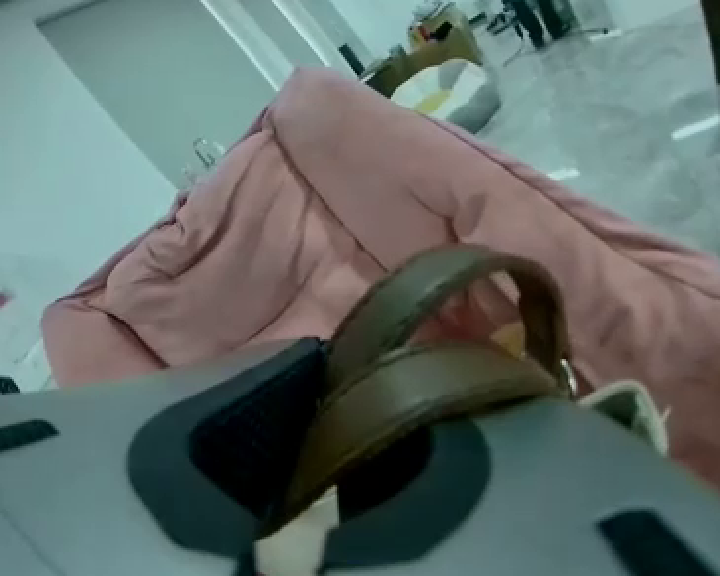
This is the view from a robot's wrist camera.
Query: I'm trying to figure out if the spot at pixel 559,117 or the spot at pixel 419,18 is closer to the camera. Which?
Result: spot at pixel 559,117
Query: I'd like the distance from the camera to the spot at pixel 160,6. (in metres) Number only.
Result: 1.39
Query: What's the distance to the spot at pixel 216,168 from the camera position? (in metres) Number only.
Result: 0.38
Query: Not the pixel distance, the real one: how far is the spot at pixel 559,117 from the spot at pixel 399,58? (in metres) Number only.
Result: 1.92
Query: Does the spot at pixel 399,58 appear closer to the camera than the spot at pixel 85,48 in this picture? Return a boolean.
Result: false
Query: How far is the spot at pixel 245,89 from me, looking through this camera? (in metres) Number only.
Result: 2.07
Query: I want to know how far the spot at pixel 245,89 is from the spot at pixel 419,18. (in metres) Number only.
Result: 1.90
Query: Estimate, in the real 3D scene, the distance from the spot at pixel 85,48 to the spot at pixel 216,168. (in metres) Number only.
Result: 2.20
